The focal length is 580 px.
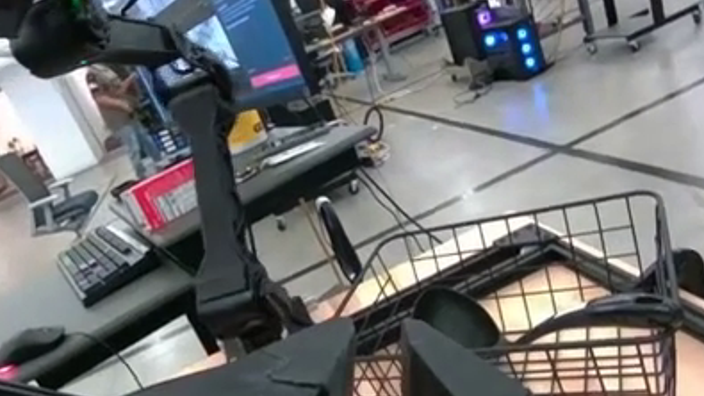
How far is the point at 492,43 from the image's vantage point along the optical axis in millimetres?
4941

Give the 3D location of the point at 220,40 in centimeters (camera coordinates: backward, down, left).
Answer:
(-99.5, -26.5, 22.4)

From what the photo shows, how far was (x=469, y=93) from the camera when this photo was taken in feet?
16.898

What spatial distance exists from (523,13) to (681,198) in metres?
2.748

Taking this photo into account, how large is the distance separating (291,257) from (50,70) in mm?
2828

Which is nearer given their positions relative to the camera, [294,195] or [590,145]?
[294,195]

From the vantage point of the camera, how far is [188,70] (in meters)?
0.683

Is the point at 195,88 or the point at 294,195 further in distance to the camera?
the point at 294,195

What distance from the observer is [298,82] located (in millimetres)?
887

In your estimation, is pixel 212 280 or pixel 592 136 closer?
pixel 212 280

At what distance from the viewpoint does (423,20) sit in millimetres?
5673

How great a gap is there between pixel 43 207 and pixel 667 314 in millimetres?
4521

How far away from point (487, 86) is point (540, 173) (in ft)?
6.957

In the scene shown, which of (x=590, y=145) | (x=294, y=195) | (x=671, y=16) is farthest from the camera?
(x=671, y=16)

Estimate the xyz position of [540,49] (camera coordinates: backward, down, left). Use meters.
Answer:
(-4.828, -1.178, -1.502)

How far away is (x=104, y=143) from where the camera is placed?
16.345 ft

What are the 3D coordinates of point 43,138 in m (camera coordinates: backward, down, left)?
(-4.807, -0.503, 2.602)

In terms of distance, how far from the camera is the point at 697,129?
299.0 centimetres

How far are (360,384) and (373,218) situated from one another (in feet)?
8.975

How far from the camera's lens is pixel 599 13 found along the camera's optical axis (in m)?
5.187

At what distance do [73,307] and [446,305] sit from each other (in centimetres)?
73.5

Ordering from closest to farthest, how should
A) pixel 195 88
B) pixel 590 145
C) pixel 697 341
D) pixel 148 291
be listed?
pixel 697 341 < pixel 195 88 < pixel 148 291 < pixel 590 145

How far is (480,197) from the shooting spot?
10.437 feet
